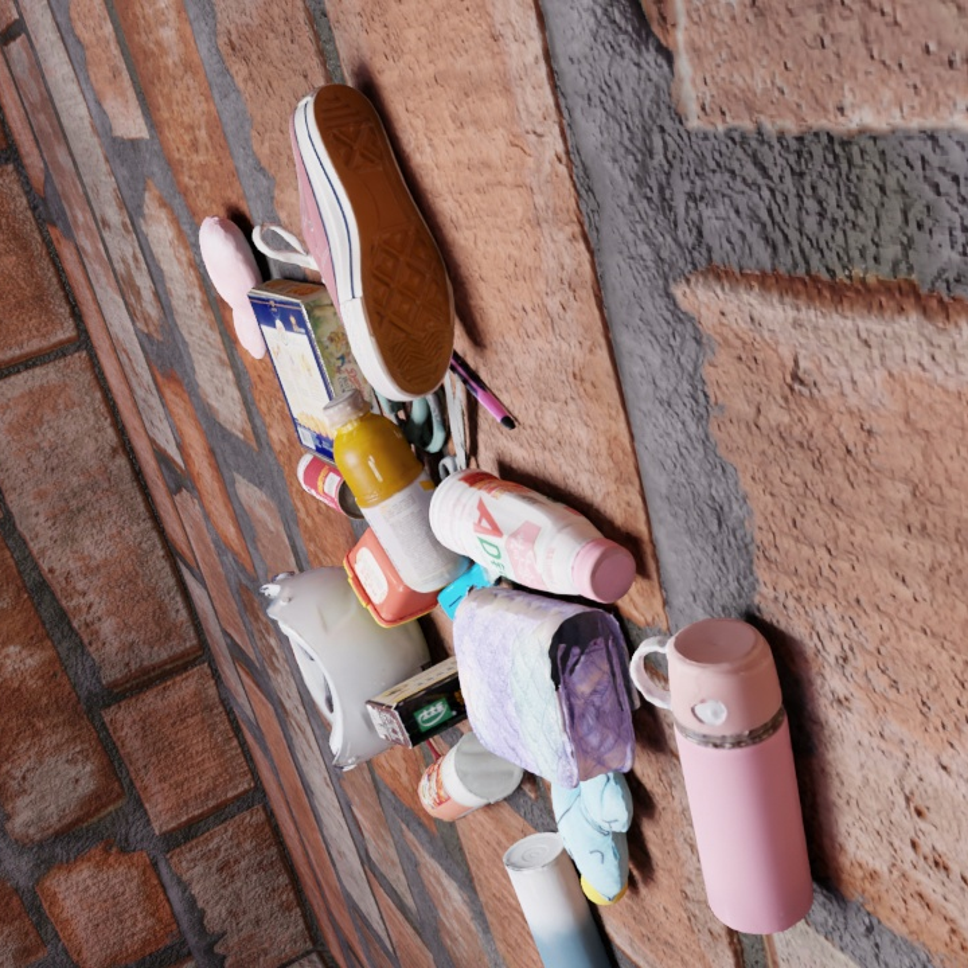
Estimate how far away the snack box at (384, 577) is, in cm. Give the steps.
Edge pixels: (352, 546), (426, 614)
Real size across the line of sight ≈ 9.8 cm
Size in the image = √((426 - 352)² + (614 - 546)²) = 100 px
Focal length ≈ 1230 px
Distance from the camera = focal length × real size / size in the image = 1230 × 9.8 / 100 = 120.5 cm
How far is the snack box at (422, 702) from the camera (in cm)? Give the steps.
Edge pixels: (376, 731), (460, 686)
Real size across the line of sight ≈ 9.2 cm
Size in the image = √((460 - 376)² + (731 - 686)²) = 95 px
Distance from the camera = focal length × real size / size in the image = 1230 × 9.2 / 95 = 119.1 cm
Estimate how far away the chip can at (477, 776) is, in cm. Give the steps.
Edge pixels: (432, 816), (499, 756)
Real size across the line of sight ≈ 9.5 cm
Size in the image = √((499 - 432)² + (816 - 756)²) = 90 px
Distance from the camera = focal length × real size / size in the image = 1230 × 9.5 / 90 = 129.8 cm
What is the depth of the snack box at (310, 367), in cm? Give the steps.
Edge pixels: (269, 280), (332, 456)
Real size across the line of sight ≈ 18.8 cm
Size in the image = √((332 - 269)² + (456 - 280)²) = 187 px
Distance from the camera = focal length × real size / size in the image = 1230 × 18.8 / 187 = 123.7 cm
